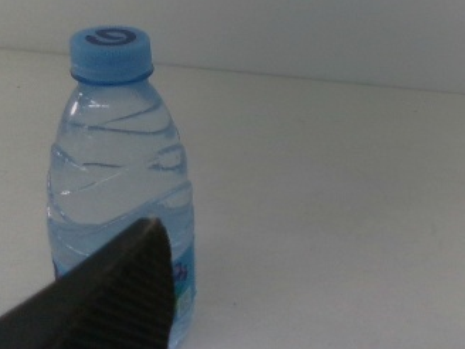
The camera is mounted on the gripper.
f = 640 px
- If the hand keeps moving straight where it points, how far until the fingertips are level with the bottle? Answer in a sentence.
- Ignoring sideways offset, the bottle is ahead of the fingertips along the gripper's axis by 14.3 centimetres.
- Could you tell me how far to the left or right the bottle is from the fingers? Answer in a sentence.
- Centering the tool tip on the bottle calls for a sideways translation of 9.8 centimetres to the left.
